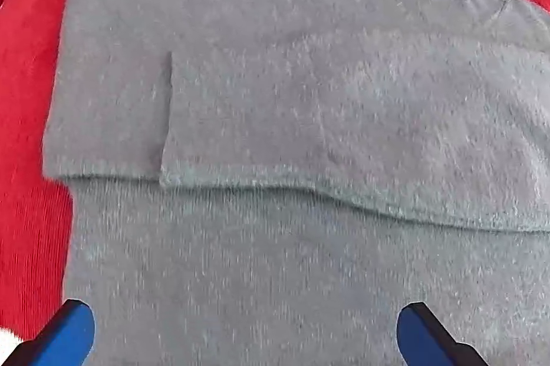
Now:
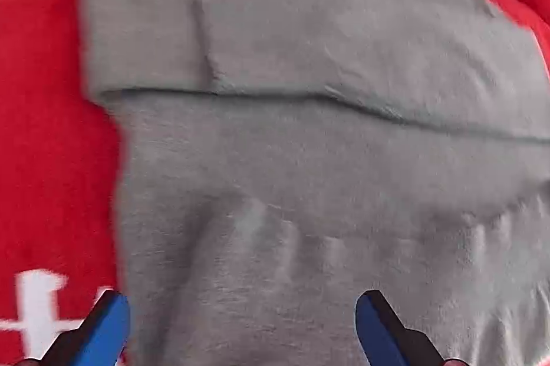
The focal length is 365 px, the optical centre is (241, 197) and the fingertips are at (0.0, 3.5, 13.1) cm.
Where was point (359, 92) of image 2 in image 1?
[349, 187]
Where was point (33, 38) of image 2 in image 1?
[20, 96]
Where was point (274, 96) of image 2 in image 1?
[238, 190]
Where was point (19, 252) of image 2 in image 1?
out of view
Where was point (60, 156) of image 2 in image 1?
[29, 234]
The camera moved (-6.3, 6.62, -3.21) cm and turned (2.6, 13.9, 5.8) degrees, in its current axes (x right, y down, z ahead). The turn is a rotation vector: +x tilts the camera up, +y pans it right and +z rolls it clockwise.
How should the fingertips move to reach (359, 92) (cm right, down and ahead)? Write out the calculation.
Match in image 1: (349, 187)
Lens distortion: small
Without the rotation = (349, 187) rotated by (-2.6, -13.9, -5.8) degrees = (257, 198)
Parallax in y = 198 - 92 = 106 px
Pixels from centre = 198 - 197 = 1 px
Depth = (focal length × move down - pixels from centre × move ahead) / parallax = (365 × 6.62 - 1 × (-3.21)) / 106 = (2416.3 - (-3.21)) / 106 = 2419.51 / 106 = 22.8 cm
Right of the camera ≈ 7.9 cm
Down from the camera ≈ -7.0 cm
Offset = (right, down, depth) - fingertips = (7.9, -7.0, 22.8) - (0.0, 3.5, 13.1) = (7.9, -10.5, 9.7) cm
Between the fingers? no
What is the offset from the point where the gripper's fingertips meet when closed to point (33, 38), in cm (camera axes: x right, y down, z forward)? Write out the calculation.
Match in image 1: (20, 96)
Lens distortion: large, but it has little effect on this depth
Without the rotation = (20, 96) rotated by (-2.6, -13.9, -5.8) degrees = (-132, 127)
Parallax in x = -132 - 33 = -165 px
Pixels from centre = -132 - 241 = -373 px
Depth = (focal length × move right - pixels from centre × move ahead) / parallax = (365 × (-6.3) - (-373) × (-3.21)) / (-165) = (-2299.5 - 1197.33) / (-165) = -3496.83 / (-165) = 21.2 cm
Right of the camera ≈ -14.9 cm
Down from the camera ≈ -11.4 cm
Offset = (right, down, depth) - fingertips = (-14.9, -11.4, 21.2) - (0.0, 3.5, 13.1) = (-14.9, -14.9, 8.1) cm
Between the fingers? no
